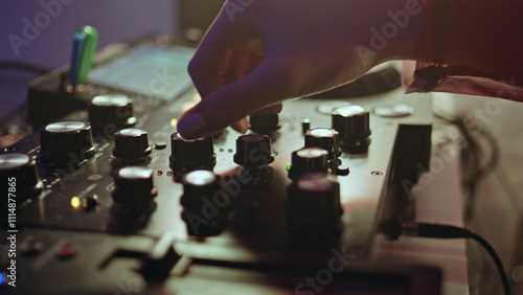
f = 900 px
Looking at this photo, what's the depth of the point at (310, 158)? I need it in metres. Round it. 0.57m from the camera.
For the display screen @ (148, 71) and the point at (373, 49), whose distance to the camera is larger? Probably the display screen @ (148, 71).
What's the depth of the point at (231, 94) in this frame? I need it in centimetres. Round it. Estimated at 59cm.
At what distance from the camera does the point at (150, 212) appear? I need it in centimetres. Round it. Around 56cm.
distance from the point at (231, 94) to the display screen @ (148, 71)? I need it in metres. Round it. Looks like 0.27m.
